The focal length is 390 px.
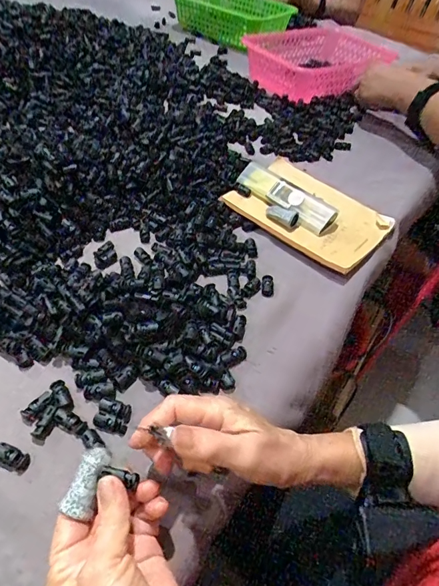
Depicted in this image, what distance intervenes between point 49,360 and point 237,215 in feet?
1.002

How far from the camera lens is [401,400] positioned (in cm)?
100.6

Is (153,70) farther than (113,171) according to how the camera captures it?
Yes

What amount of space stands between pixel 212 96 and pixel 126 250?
44.9 cm

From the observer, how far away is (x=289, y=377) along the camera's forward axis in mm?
396

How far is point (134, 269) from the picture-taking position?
1.546 ft

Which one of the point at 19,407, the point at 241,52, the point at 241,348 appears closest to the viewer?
the point at 19,407

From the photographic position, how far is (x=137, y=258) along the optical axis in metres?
0.479

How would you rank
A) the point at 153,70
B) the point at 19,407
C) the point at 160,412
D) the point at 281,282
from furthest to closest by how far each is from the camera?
the point at 153,70 > the point at 281,282 > the point at 19,407 > the point at 160,412

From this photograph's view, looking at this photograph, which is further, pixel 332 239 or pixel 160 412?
pixel 332 239

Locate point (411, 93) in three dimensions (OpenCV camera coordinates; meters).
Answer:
(0.404, -0.420, 0.817)

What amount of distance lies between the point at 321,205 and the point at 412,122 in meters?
0.427

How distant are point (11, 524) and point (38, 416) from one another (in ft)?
0.262

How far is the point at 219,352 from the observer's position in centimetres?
38.8

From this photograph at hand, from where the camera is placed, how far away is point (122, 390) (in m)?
0.359

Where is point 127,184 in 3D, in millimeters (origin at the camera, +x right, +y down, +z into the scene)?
(-129, -151, 544)

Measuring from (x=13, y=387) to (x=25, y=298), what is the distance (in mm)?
95

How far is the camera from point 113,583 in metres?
0.217

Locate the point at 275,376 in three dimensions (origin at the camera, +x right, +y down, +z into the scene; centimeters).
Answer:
(5.6, 8.5, 39.3)

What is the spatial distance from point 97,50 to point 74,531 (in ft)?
2.788

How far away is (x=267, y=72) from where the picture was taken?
0.790 m

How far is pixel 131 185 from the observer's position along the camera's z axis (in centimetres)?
54.5

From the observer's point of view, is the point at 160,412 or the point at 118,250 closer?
the point at 160,412
